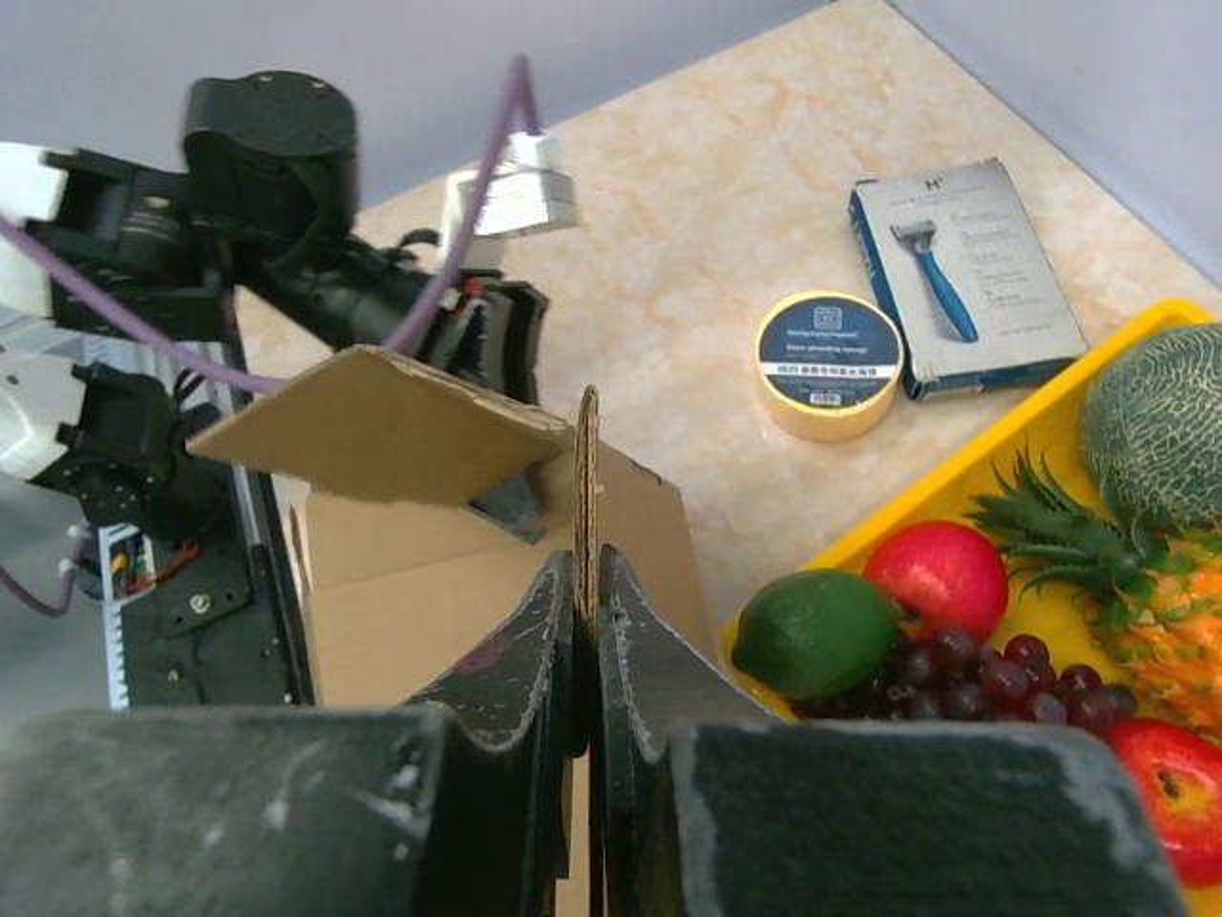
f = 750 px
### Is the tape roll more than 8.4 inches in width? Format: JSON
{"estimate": false}

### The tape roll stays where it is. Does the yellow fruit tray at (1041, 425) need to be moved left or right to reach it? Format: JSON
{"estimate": "left"}

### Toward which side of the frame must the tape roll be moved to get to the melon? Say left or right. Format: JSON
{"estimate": "right"}

